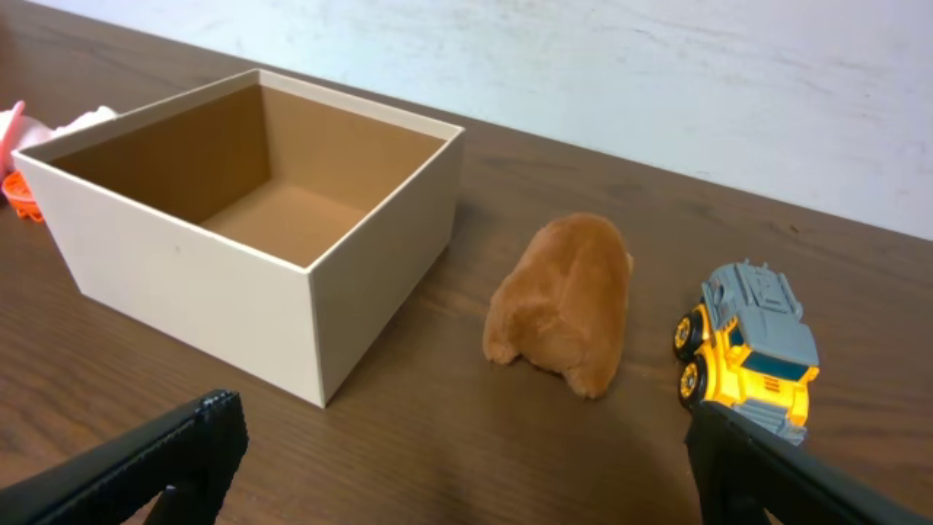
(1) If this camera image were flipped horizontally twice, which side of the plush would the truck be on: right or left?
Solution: Right
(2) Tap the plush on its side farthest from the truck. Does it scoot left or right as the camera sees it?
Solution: Right
